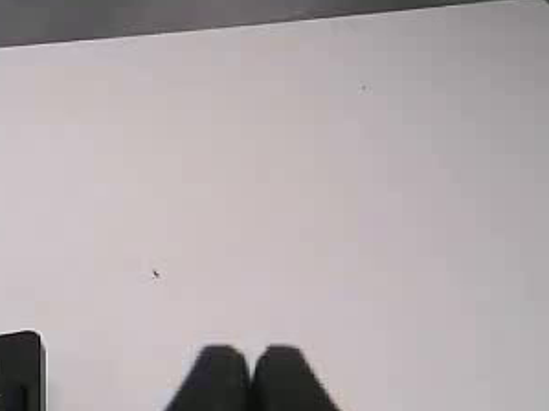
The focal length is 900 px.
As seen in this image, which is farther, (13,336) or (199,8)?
(199,8)

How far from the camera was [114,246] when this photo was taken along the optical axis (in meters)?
0.432

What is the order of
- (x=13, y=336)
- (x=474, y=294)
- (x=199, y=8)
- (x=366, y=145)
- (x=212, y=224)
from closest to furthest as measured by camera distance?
1. (x=13, y=336)
2. (x=474, y=294)
3. (x=212, y=224)
4. (x=366, y=145)
5. (x=199, y=8)

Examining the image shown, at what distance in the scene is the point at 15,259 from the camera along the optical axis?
16.77 inches

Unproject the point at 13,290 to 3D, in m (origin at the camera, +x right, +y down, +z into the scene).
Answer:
(-0.118, 0.039, 0.406)

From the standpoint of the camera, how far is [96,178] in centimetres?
48.6

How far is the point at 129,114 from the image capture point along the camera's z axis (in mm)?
545

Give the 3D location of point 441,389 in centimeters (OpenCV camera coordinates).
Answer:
(6.4, 7.0, 34.8)

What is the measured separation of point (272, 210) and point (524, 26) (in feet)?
0.917

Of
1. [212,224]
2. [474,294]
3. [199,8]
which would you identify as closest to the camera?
[474,294]

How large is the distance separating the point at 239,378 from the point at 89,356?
0.912ft

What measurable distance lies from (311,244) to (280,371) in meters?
0.323

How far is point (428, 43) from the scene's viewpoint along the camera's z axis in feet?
2.035

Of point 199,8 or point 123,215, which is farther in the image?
point 199,8

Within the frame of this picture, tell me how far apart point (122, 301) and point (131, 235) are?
0.051 m

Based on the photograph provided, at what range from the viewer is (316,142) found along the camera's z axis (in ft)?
1.675

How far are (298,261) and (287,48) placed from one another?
242mm

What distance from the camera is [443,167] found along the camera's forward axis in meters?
0.484

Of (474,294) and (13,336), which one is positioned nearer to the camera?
(13,336)

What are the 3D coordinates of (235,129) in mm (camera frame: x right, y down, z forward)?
(-23, -44, 526)

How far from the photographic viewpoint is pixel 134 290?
0.404 metres

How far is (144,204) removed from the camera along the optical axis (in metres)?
0.462

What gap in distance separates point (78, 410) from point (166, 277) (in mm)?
85
